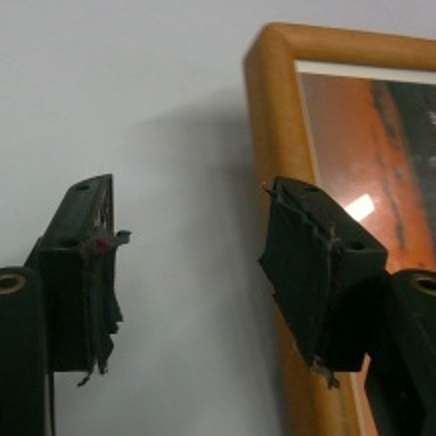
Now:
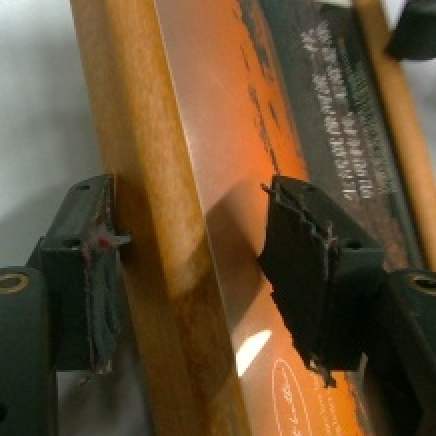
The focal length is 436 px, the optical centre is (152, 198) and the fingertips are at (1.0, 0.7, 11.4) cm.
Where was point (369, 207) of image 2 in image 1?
out of view
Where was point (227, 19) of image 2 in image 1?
[360, 106]
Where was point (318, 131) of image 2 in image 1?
out of view
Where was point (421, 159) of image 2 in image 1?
out of view
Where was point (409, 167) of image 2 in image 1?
out of view
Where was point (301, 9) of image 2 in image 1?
[431, 94]
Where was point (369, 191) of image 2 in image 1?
out of view
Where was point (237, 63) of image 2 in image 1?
[366, 136]
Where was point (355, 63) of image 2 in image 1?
out of view
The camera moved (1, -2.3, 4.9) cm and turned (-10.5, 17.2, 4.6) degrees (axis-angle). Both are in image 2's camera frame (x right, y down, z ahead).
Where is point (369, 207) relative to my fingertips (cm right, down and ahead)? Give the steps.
Same point in image 1: out of view, so can't triangulate
Estimated depth ≈ 12.7 cm
Right of the camera = (x − centre x) × depth / focal length = (369 − 152) × 12.7 / 436 = 6.3 cm
Down from the camera = (y − centre y) × depth / focal length = (207 − 198) × 12.7 / 436 = 0.3 cm
From the fingertips = (right, down, depth) − fingertips = (6.3, 0.3, 12.7) − (1.0, 0.7, 11.4) = (5.3, -0.4, 1.3) cm
If I closed now, would that point be between the fingertips? no
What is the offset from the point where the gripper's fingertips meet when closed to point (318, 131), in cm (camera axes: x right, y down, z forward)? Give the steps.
Same point in image 1: out of view, so can't triangulate
Estimated depth ≈ 12.2 cm
Right of the camera = (x − centre x) × depth / focal length = (318 − 152) × 12.2 / 436 = 4.6 cm
Down from the camera = (y − centre y) × depth / focal length = (131 − 198) × 12.2 / 436 = -1.9 cm
From the fingertips = (right, down, depth) − fingertips = (4.6, -1.9, 12.2) − (1.0, 0.7, 11.4) = (3.6, -2.6, 0.8) cm
If I closed now, would that point be between the fingertips? no
